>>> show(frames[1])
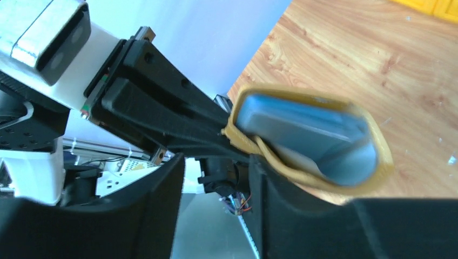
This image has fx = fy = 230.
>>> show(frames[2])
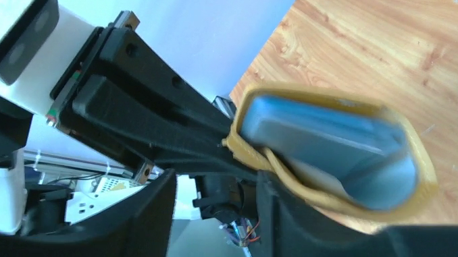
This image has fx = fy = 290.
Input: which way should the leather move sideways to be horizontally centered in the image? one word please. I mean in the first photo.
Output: left
